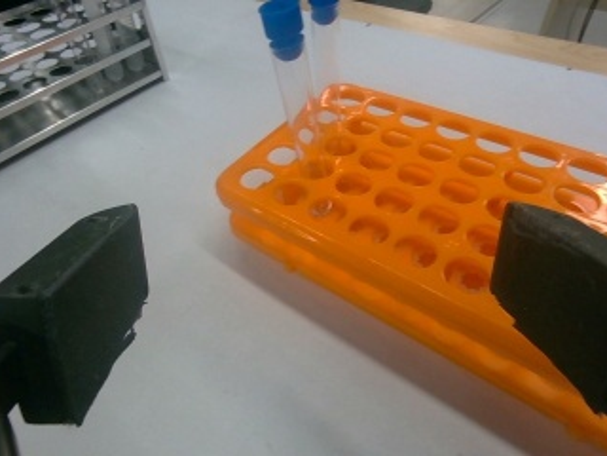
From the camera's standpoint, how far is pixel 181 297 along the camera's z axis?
0.225 m

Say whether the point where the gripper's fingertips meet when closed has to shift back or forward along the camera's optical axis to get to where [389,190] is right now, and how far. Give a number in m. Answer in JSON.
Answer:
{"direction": "forward", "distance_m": 0.089}

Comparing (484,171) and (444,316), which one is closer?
(444,316)

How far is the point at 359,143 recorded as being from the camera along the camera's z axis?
22.8 centimetres

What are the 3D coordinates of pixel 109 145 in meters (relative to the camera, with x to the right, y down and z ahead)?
(-0.159, -0.067, 0.330)

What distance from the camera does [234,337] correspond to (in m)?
0.207

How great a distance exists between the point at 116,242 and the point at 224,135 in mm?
261

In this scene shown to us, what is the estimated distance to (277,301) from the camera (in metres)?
0.220

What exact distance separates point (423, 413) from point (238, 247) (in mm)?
133

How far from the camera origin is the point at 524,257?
8.6 cm

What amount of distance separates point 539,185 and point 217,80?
297mm

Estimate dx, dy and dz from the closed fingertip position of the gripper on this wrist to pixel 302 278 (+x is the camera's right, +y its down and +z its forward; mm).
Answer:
(-6, 21, 117)

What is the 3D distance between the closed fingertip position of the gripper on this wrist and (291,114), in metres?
0.096

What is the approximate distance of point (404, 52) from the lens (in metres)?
0.401

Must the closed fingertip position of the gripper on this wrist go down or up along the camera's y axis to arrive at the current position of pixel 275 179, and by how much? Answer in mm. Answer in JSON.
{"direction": "up", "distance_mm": 31}

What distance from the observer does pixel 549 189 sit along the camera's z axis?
0.643 feet

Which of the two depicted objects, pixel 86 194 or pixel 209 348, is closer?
pixel 209 348

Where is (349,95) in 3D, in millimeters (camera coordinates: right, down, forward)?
(30, -85, 267)

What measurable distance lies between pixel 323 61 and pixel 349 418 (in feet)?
0.570

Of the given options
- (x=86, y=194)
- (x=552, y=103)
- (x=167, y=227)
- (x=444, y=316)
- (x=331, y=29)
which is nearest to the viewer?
(x=444, y=316)

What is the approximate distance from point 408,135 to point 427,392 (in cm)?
13.3

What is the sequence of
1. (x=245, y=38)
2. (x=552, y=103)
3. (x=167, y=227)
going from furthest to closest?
1. (x=245, y=38)
2. (x=552, y=103)
3. (x=167, y=227)

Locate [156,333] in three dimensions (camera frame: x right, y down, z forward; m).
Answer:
(-0.076, 0.055, 0.211)

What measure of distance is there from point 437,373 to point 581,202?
103 millimetres

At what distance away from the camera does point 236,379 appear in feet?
0.631

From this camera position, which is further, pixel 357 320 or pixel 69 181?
pixel 69 181

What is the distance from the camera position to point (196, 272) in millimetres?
236
